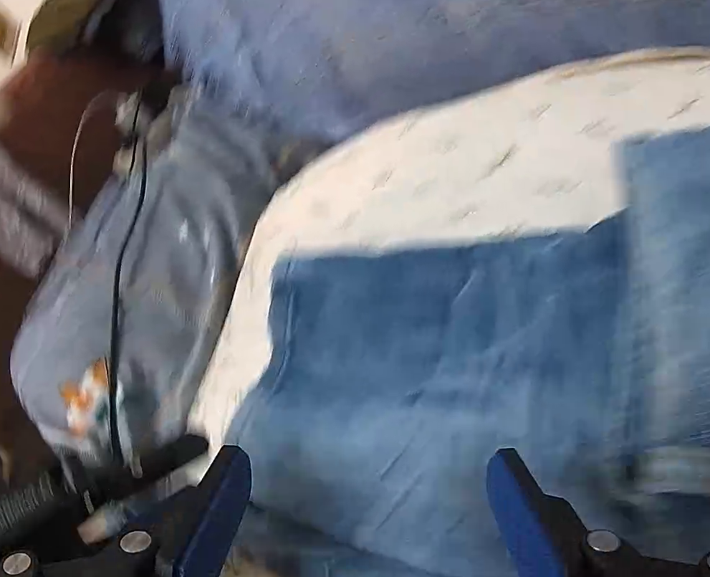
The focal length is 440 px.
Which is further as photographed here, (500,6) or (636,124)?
(500,6)

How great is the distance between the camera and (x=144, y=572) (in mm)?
62

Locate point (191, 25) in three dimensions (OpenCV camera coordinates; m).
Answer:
(-0.241, -0.396, 0.542)

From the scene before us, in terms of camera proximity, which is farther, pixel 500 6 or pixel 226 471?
pixel 500 6

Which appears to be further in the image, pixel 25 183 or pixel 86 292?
pixel 25 183

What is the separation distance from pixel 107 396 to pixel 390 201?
337 millimetres

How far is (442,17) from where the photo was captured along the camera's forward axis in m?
0.348

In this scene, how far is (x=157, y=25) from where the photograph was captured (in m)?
0.726

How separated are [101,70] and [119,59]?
0.147ft

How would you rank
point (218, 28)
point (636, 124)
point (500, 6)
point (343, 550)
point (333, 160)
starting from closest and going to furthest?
point (343, 550) < point (636, 124) < point (500, 6) < point (333, 160) < point (218, 28)

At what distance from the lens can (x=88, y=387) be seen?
40.5 centimetres

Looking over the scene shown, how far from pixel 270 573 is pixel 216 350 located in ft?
0.758

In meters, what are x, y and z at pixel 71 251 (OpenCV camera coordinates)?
(-0.392, -0.061, 0.523)

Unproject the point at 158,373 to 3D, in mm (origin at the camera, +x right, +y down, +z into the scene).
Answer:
(-196, 80, 405)

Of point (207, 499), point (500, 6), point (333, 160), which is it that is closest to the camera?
point (207, 499)

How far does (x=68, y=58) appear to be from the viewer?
0.690 m

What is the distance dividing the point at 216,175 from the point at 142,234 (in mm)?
115

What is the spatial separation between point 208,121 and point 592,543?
630 millimetres

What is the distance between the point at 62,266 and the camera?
1.686 feet

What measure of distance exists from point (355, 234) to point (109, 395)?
30.0 centimetres

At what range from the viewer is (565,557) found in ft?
0.211

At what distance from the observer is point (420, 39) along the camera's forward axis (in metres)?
0.374

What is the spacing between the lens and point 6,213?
25.28 inches
